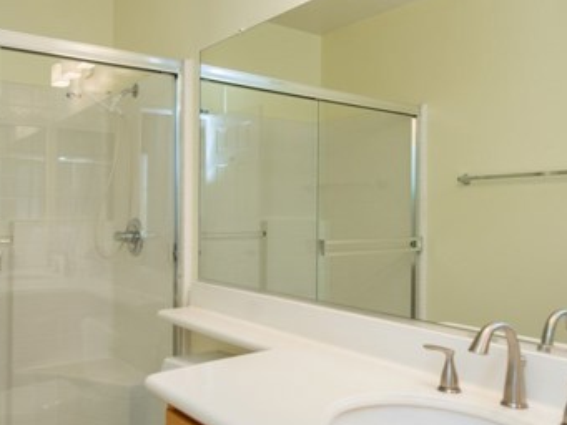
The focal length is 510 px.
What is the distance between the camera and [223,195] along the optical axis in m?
2.04

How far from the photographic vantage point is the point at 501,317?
115 centimetres

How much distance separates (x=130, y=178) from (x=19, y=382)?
0.96 meters

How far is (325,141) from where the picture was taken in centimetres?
164

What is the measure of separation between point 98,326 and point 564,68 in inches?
77.5

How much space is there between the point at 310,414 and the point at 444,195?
64cm

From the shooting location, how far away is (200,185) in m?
2.10

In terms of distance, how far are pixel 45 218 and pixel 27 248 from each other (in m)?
0.14

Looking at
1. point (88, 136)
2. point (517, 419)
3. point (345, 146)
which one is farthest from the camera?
point (88, 136)

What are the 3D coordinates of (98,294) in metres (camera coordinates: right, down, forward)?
(-0.82, 0.36, 2.21)

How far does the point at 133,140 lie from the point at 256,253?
826 millimetres

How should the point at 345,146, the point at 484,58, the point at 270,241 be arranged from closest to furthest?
the point at 484,58
the point at 345,146
the point at 270,241

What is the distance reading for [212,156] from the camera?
6.75 feet

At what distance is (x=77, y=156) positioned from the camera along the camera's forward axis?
215cm

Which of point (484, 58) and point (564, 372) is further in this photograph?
point (484, 58)

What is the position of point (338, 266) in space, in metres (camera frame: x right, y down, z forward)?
(0.16, 0.16, 1.54)

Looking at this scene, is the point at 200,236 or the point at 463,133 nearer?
the point at 463,133

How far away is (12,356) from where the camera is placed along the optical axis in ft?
6.63

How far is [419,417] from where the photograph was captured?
1.03 metres

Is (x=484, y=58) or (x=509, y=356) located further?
(x=484, y=58)

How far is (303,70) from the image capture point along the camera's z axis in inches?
66.4

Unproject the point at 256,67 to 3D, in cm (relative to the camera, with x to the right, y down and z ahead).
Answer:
(-10, -53, 185)

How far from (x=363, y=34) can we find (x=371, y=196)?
46 centimetres
